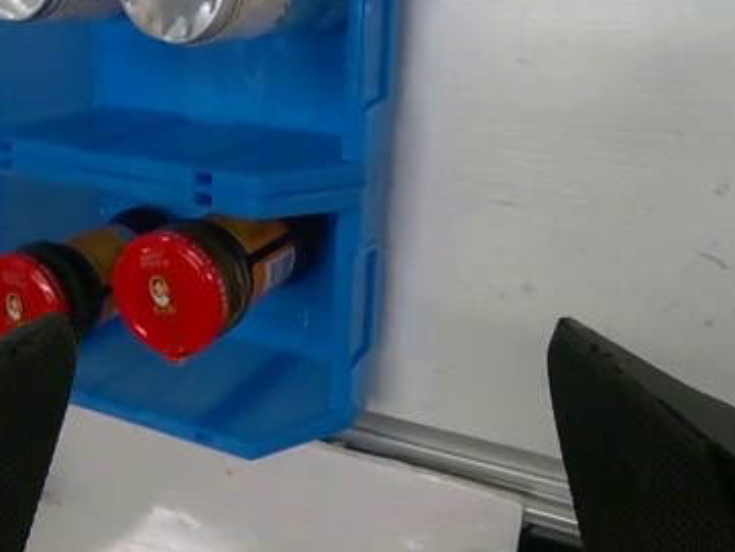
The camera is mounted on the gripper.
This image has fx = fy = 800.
Query: How much further from the camera does point (385, 489) appear to be than point (359, 312)? I need it in millimeters. Answer in JSON.
Result: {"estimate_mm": 77}
Query: Report the depth value at point (674, 495). I need it in millimeters. Answer in JSON.
Result: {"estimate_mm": 95}
Query: Depth of point (33, 347) from the viewer? I need it in millimeters. Answer in JSON.
Result: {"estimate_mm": 130}
